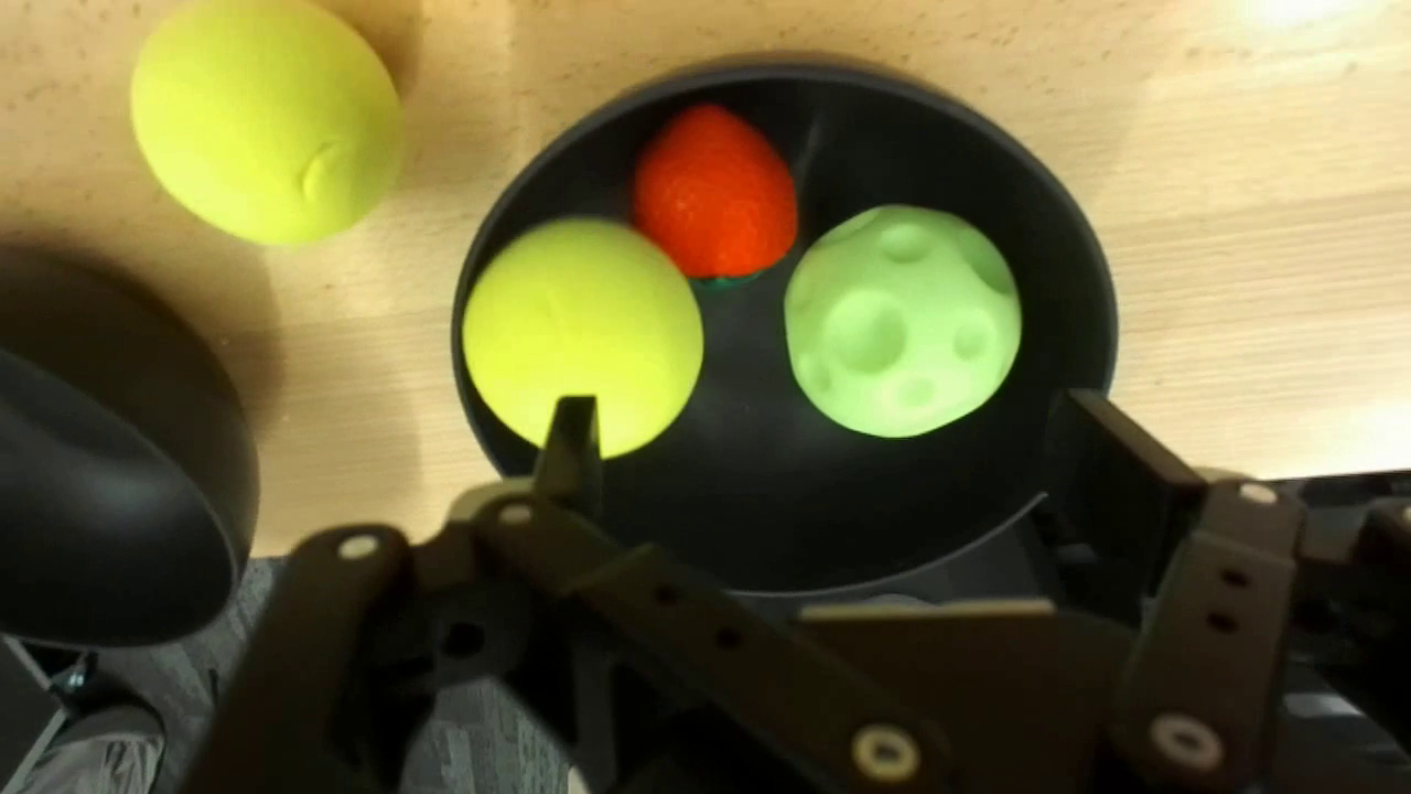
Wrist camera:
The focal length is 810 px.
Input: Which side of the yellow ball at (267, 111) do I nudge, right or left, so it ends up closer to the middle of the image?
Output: Left.
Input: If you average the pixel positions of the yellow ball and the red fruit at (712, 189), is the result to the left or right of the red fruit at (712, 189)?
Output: Left.
